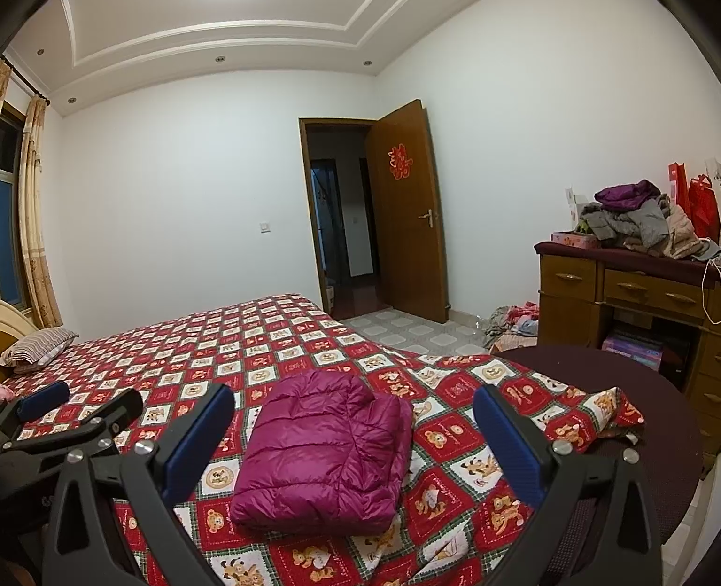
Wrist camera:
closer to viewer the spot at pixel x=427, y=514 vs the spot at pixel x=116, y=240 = spot at pixel x=427, y=514
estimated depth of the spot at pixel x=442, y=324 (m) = 2.14
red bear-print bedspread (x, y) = x=312, y=331
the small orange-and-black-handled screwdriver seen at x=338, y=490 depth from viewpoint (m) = not in view
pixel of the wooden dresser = x=594, y=284
